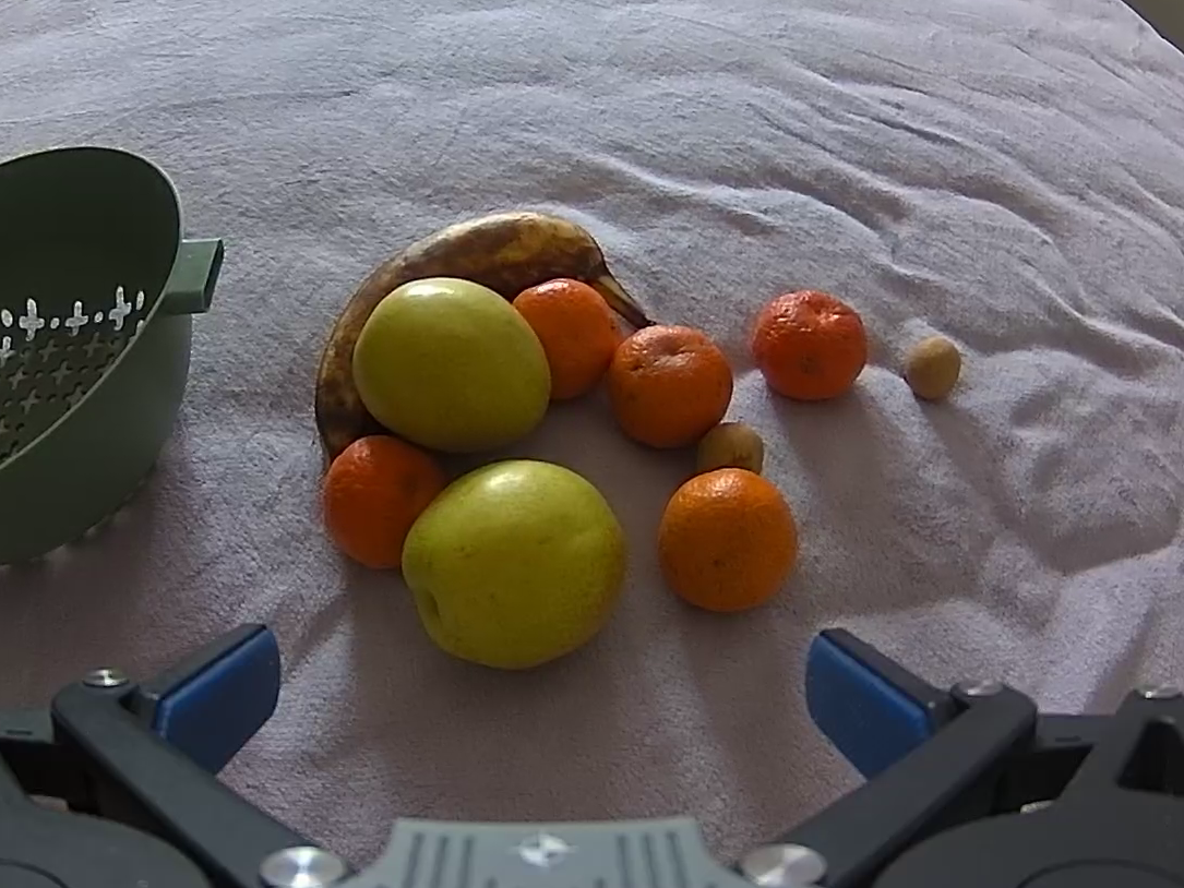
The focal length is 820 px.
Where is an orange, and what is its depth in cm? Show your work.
Location: (730, 540)
Endpoints: (727, 468), (727, 611)
Apparent size = 611 - 468 = 143 px
Real size ~ 4.8 cm
Distance = focal length * real size / apparent size = 820 * 4.8 / 143 = 27.5 cm
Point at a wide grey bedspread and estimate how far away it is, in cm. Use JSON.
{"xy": [730, 33], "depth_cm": 51.3}
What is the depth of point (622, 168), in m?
0.415
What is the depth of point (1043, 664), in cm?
26.4
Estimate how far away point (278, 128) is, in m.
0.447
